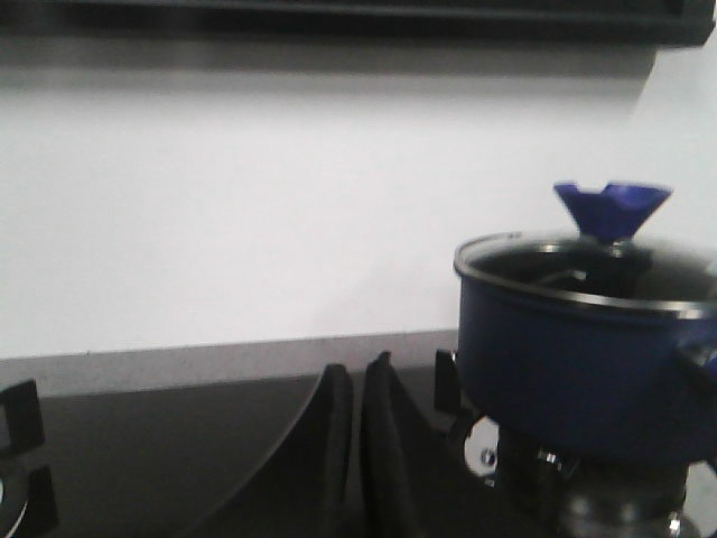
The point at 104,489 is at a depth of 0.36 m.
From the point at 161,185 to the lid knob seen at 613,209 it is 0.40 m.
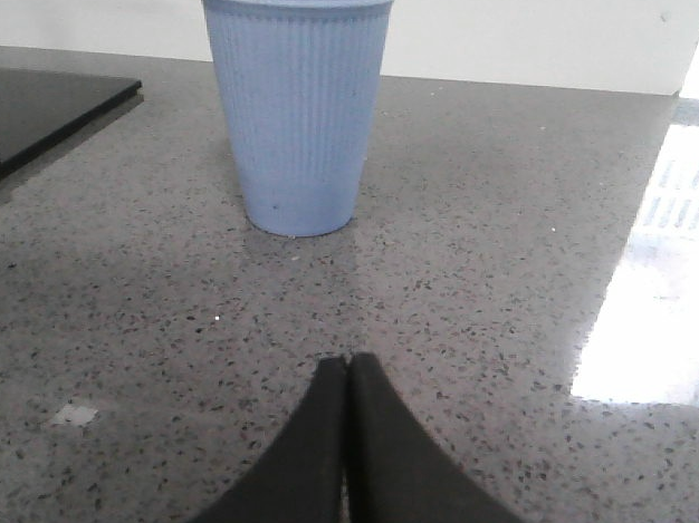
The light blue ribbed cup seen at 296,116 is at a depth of 0.23 m.
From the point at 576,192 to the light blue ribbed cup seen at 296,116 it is 0.19 m.
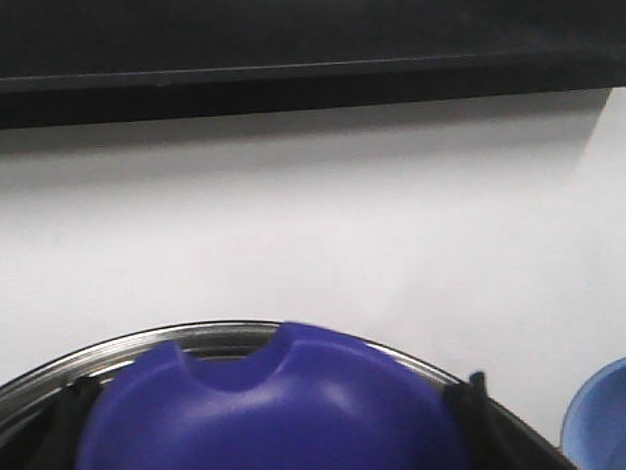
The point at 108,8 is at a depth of 0.30 m.
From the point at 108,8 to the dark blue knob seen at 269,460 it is 0.26 m.
